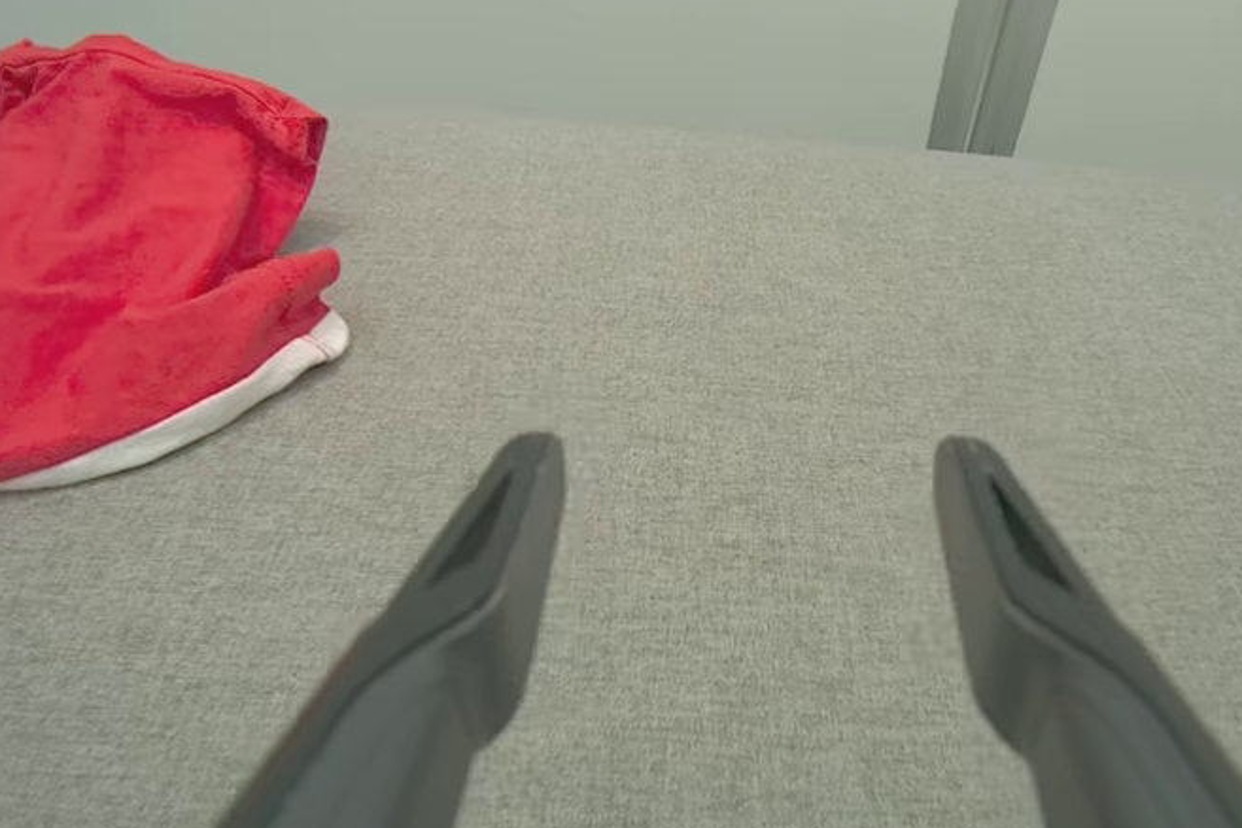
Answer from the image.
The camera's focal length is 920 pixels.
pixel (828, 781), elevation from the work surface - 0 inches
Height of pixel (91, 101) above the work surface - 2 inches
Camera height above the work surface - 7 inches
